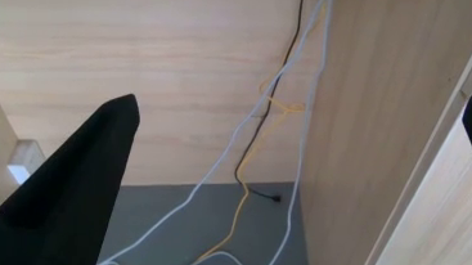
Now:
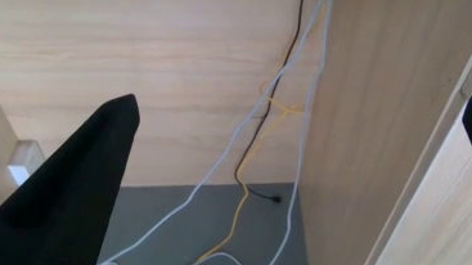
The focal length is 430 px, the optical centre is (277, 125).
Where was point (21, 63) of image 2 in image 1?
[20, 63]
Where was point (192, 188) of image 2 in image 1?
[192, 187]
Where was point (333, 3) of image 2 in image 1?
[333, 2]
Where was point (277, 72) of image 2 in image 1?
[277, 71]
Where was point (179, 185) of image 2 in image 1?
[179, 185]
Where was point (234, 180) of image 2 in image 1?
[234, 179]
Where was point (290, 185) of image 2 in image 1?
[290, 185]
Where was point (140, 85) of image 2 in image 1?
[139, 84]
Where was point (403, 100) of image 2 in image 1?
[403, 100]
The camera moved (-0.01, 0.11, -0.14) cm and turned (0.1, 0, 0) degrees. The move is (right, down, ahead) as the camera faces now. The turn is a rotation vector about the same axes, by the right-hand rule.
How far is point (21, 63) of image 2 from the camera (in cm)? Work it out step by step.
Match in image 1: (20, 63)
Lens distortion: small
With the camera's turn undone = (20, 63) rotated by (-0.1, 0, 0) degrees = (20, 64)
Disparity in x = 20 - 21 = -1 px, too small to triangulate
Estimated depth ~ 96.7 cm
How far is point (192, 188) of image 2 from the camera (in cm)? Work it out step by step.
Match in image 1: (192, 187)
Lens distortion: small
With the camera's turn undone = (192, 187) rotated by (-0.1, 0, 0) degrees = (192, 188)
Disparity in x = 192 - 192 = 0 px, too small to triangulate
Estimated depth ~ 133.0 cm
